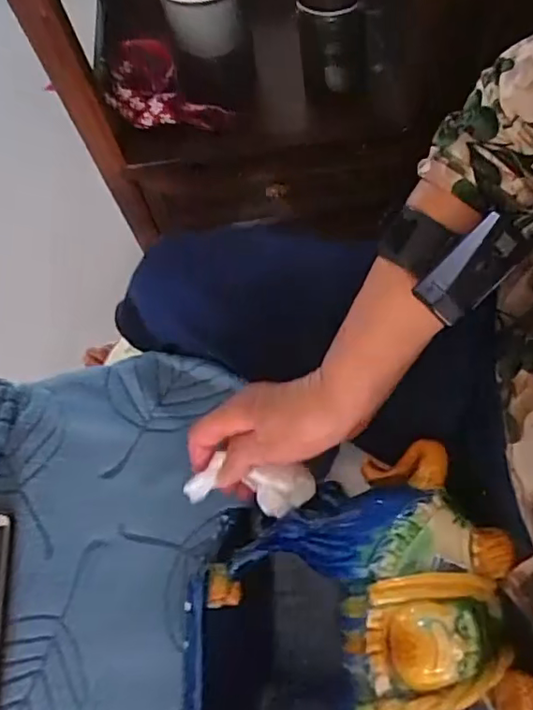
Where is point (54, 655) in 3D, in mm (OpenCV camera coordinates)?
(-141, 202, 446)

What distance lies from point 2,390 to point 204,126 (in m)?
0.366

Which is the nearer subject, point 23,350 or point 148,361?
point 148,361

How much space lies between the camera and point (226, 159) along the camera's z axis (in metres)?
0.670

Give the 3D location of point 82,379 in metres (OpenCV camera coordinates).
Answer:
(-0.158, 0.015, 0.529)

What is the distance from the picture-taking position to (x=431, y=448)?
34.9 centimetres

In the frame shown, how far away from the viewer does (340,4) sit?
1.828 ft

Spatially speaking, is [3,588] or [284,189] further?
[284,189]

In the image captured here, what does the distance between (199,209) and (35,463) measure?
1.170 ft

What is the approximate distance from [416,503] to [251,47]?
0.606 m

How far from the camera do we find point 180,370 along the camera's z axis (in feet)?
1.678

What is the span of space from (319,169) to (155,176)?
203mm

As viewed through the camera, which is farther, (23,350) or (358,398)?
(23,350)

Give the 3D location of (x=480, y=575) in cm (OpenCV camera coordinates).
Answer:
(11.5, 11.5, 30.3)

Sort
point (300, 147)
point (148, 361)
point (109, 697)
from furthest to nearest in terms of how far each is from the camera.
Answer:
point (300, 147), point (148, 361), point (109, 697)

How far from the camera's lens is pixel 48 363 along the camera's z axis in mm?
985

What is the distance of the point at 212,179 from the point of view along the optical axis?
0.675 m

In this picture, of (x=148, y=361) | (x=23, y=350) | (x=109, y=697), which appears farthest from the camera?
(x=23, y=350)

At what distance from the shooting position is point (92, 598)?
45.6cm

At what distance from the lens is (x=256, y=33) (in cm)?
64.7

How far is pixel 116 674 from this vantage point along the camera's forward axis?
0.435m

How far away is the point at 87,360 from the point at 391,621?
0.780 metres

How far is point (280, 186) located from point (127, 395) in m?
0.337
